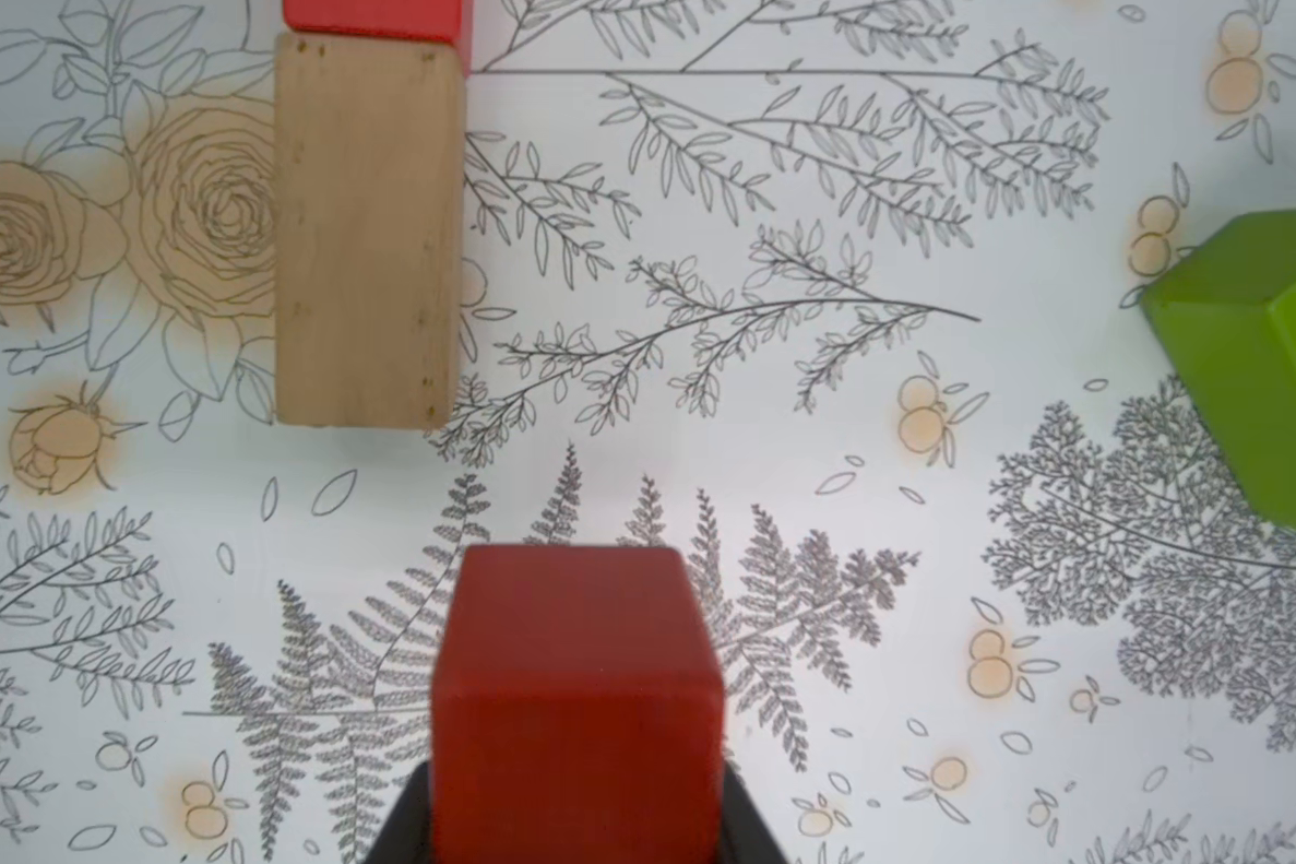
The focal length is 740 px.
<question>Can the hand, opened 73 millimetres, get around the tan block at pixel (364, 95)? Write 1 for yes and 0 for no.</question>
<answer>1</answer>
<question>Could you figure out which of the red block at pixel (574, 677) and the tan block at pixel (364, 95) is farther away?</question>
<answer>tan block</answer>
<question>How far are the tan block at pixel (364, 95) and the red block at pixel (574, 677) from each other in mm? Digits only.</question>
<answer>91</answer>
